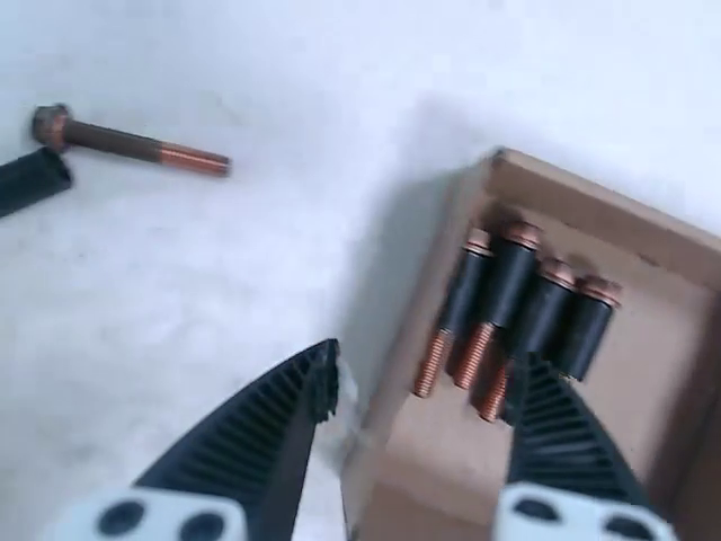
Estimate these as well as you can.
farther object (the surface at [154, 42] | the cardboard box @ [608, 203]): surface at [154, 42]
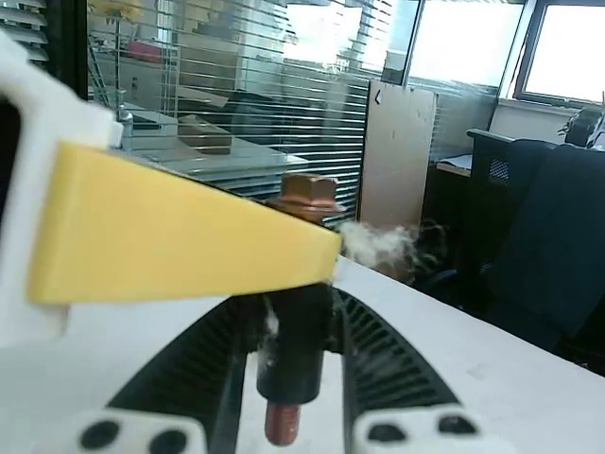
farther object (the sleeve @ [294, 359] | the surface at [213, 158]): surface at [213, 158]
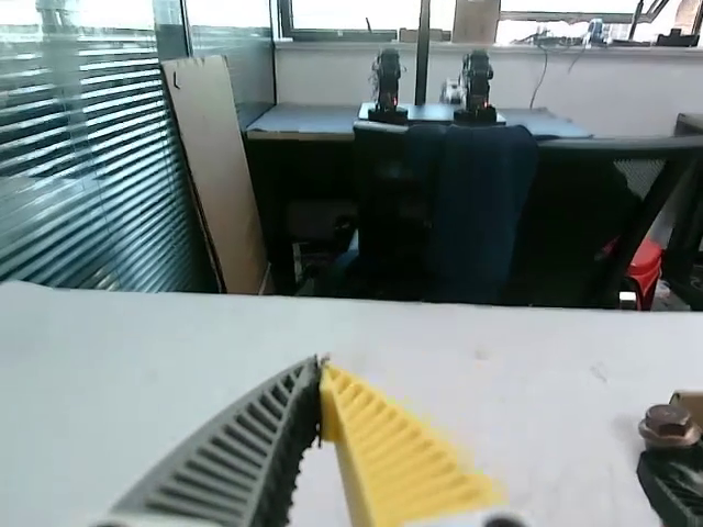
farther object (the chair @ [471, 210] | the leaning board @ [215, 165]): leaning board
